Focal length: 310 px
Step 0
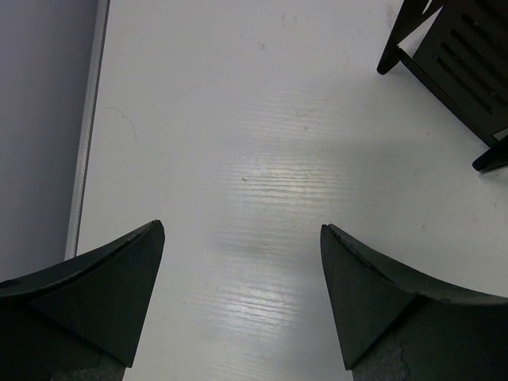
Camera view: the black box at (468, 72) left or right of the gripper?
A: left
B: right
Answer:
B
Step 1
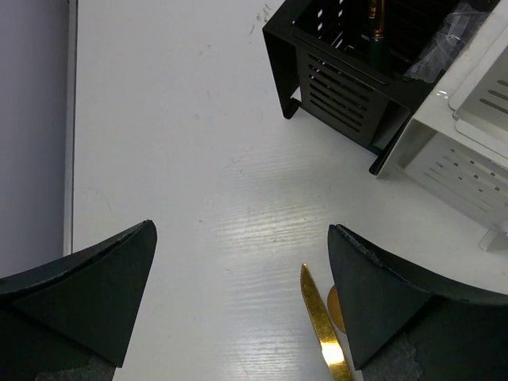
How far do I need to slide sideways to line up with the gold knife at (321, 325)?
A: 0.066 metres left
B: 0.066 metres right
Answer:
B
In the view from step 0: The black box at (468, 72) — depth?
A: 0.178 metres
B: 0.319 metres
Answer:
A
